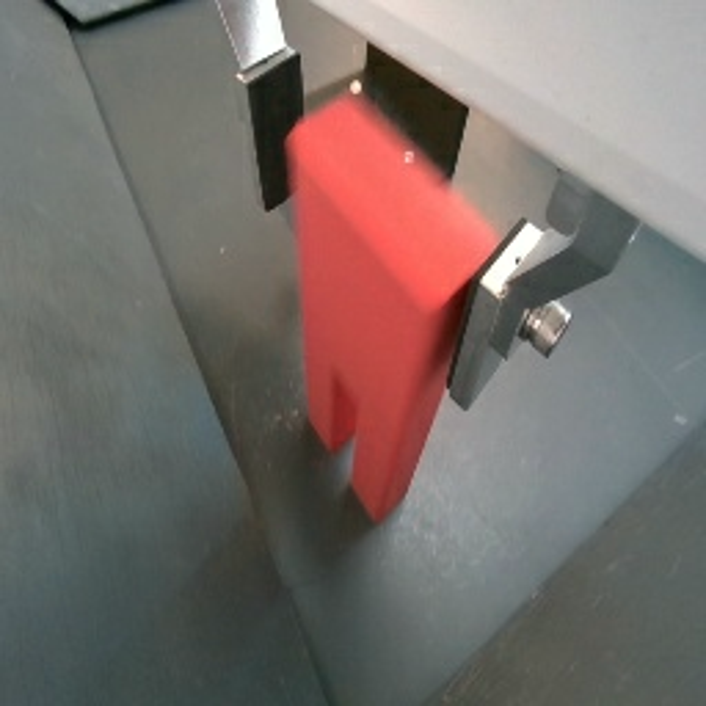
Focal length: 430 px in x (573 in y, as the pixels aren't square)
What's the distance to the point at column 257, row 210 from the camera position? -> 13 inches
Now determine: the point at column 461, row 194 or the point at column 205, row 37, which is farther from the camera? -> the point at column 205, row 37
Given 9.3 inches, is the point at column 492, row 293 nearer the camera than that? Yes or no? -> yes
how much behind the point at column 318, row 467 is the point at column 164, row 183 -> 3 inches
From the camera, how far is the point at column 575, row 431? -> 10 inches
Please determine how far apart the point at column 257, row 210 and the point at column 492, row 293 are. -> 10 inches
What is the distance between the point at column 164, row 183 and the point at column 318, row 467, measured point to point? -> 8 inches
